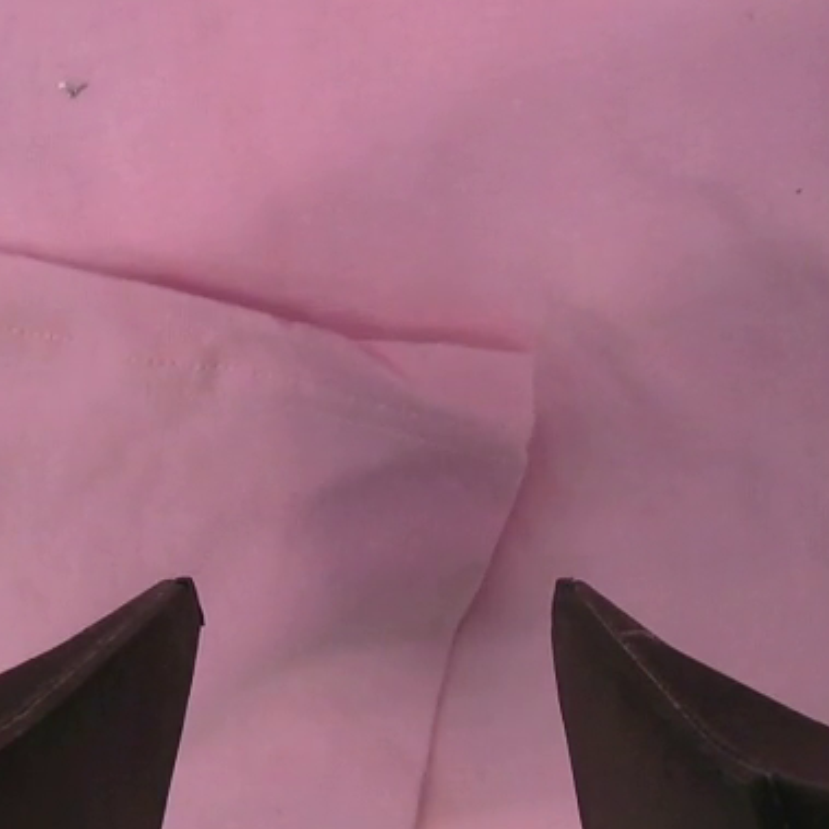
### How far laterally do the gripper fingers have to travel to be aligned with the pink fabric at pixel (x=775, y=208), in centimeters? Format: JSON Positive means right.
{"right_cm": 7.2}

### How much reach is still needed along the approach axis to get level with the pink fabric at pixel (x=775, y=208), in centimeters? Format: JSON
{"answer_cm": 5.6}

